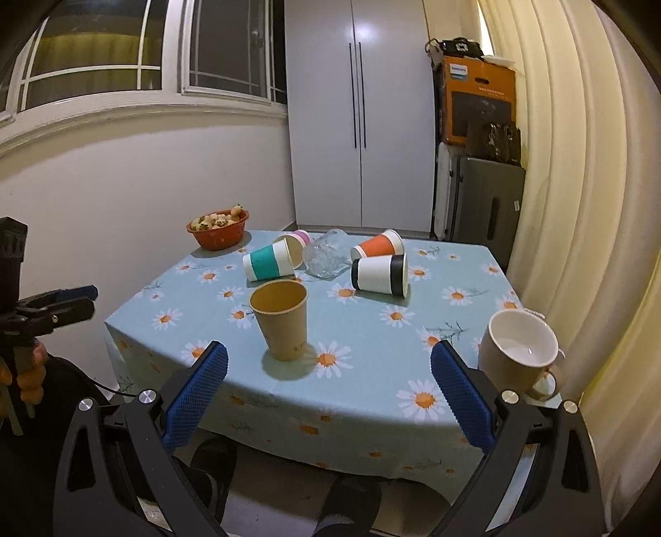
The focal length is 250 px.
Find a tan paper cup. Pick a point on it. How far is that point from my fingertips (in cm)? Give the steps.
Where the fingertips would meet: pixel (329, 344), depth ≈ 12.9 cm
Tan paper cup: pixel (290, 312), depth ≈ 27.1 cm
Forward = object depth - fingertip depth = 27.1 - 12.9 = 14.2 cm
Right of the fingertips ≈ -4.2 cm
Down from the fingertips ≈ 0.4 cm
Total distance = √(forward² + right² + down²) = √(14.2² + (-4.2)² + 0.4²) = 14.8 cm
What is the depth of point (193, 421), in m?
0.071
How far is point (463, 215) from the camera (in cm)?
112.2
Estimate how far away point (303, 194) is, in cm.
182.8
